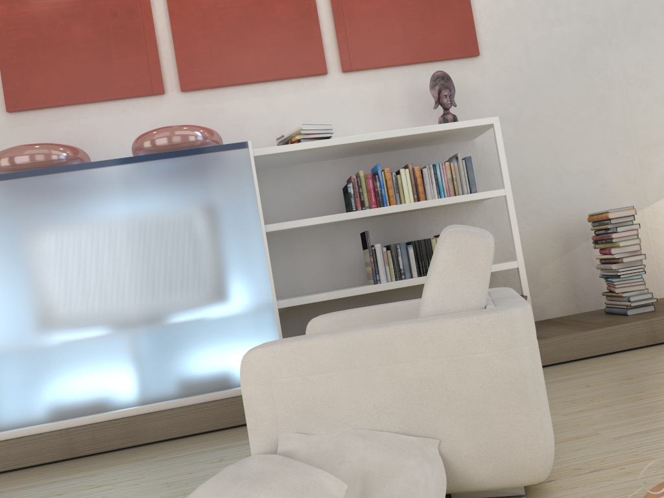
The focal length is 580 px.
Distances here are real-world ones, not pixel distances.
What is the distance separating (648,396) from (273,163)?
8.15ft

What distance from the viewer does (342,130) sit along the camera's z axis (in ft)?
13.1

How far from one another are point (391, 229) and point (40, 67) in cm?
255

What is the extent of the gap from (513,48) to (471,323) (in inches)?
125

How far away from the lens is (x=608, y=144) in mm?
4242

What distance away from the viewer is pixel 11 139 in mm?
3737

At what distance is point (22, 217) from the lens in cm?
308

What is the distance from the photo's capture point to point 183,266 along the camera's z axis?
3.17 meters

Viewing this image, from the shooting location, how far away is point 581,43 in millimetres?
4259

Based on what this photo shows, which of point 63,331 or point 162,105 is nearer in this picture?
point 63,331

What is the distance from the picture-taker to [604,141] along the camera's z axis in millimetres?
4242

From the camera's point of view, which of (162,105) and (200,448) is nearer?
(200,448)

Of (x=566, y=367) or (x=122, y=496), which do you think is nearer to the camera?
(x=122, y=496)

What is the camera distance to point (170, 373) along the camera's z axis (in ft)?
10.3

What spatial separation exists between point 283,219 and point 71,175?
1360 mm

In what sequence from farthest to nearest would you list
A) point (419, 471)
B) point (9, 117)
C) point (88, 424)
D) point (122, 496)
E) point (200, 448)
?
point (9, 117) → point (88, 424) → point (200, 448) → point (122, 496) → point (419, 471)

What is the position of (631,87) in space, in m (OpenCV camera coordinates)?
(2.23, -1.20, 4.29)

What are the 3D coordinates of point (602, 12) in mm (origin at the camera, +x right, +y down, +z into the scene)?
(2021, -1764, 4293)

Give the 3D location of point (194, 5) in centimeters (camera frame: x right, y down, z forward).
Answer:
(-93, -165, 389)

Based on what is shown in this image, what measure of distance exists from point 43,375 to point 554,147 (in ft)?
11.9

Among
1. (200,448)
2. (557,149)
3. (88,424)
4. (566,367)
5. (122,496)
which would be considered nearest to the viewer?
(122,496)

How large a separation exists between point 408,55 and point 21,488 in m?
3.46

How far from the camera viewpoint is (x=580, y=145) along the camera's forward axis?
4215 millimetres
